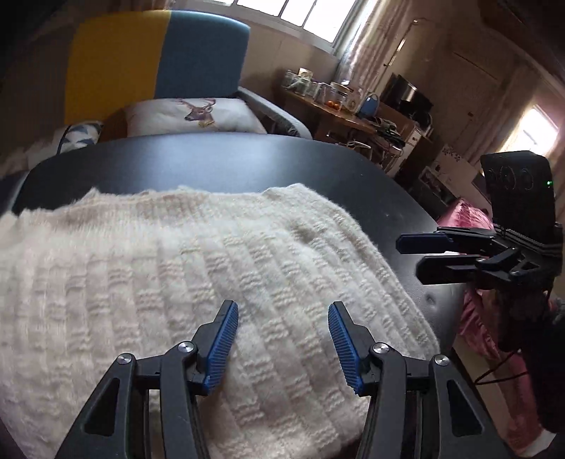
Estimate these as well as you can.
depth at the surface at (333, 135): 115.5 cm
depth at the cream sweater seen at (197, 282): 15.1 cm
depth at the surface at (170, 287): 14.1 cm
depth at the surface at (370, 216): 36.0 cm
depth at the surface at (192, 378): 6.7 cm
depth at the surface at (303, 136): 62.2 cm
